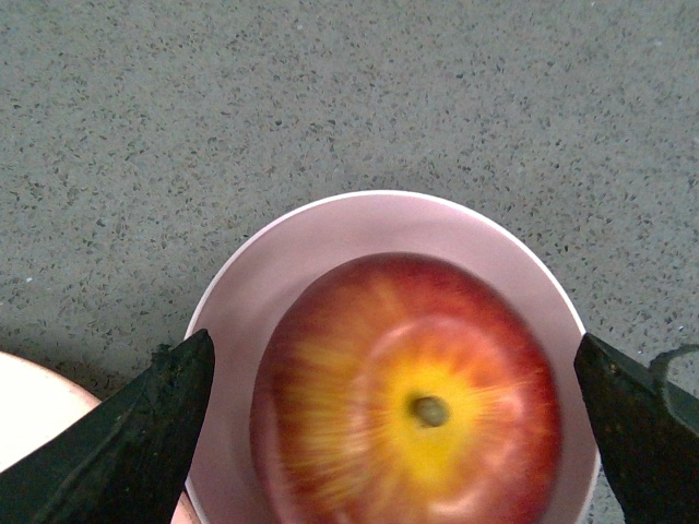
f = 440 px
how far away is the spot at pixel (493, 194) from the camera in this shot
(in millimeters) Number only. 192
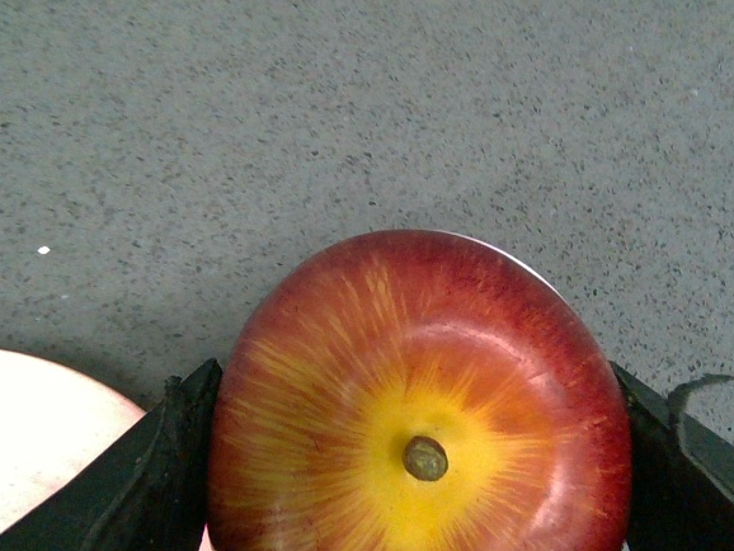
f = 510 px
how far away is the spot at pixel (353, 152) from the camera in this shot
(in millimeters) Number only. 235
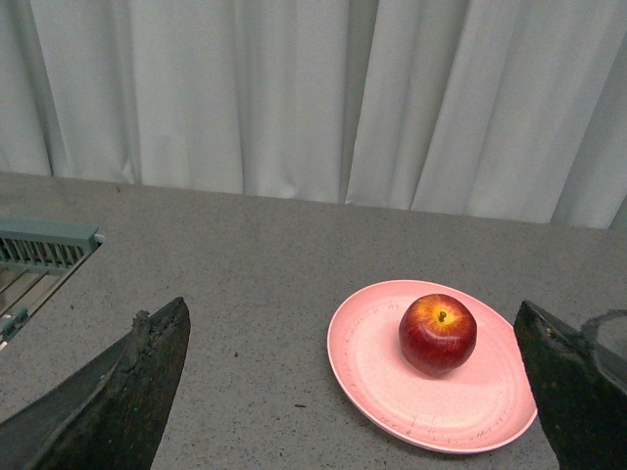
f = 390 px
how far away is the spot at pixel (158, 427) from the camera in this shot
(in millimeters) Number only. 84
